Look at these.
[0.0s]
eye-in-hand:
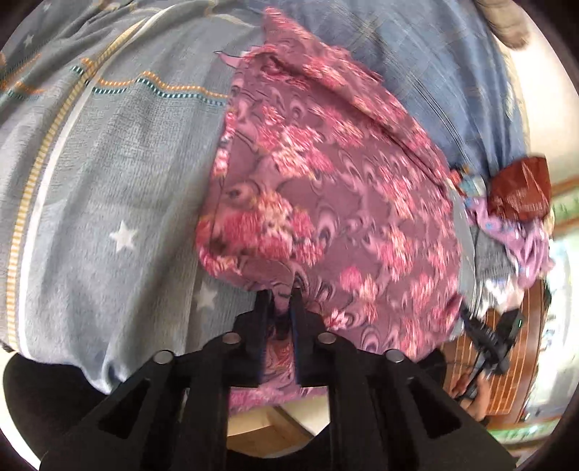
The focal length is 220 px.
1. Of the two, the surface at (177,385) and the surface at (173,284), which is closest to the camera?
the surface at (177,385)
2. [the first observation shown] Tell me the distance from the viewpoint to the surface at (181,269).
around 120mm
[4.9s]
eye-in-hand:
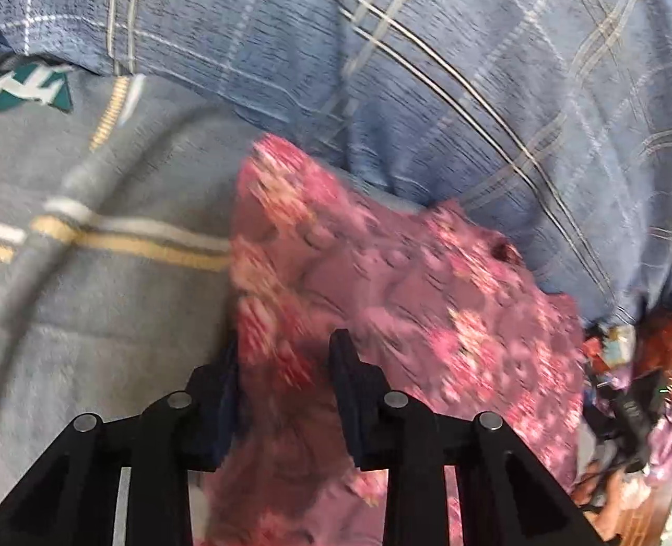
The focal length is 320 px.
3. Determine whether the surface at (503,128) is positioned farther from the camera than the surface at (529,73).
yes
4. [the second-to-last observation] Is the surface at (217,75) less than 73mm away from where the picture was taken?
no
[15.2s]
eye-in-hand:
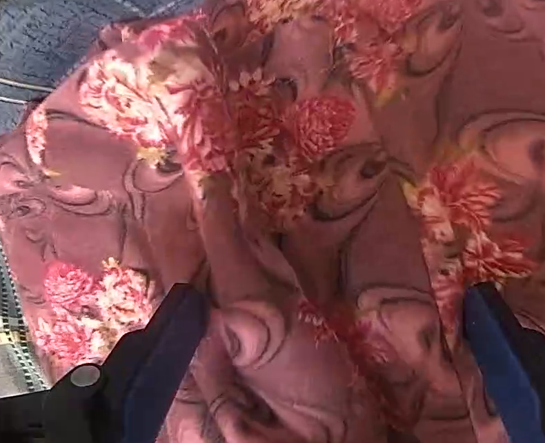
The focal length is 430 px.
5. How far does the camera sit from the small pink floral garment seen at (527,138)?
around 103mm
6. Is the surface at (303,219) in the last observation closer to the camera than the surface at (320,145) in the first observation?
yes
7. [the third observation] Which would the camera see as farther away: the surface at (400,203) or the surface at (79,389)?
the surface at (400,203)
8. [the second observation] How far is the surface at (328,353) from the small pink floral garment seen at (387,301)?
around 52mm
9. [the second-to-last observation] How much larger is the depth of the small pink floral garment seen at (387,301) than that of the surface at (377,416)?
around 89mm
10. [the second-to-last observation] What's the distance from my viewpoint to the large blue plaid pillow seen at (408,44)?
around 145mm
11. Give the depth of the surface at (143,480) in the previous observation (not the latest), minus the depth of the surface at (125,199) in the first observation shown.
-54mm
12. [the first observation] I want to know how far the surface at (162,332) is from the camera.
around 108mm
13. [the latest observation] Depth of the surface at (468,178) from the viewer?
around 110mm
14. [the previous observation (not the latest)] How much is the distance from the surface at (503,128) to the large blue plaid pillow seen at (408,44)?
around 88mm
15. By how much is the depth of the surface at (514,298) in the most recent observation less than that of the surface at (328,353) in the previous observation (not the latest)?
28mm
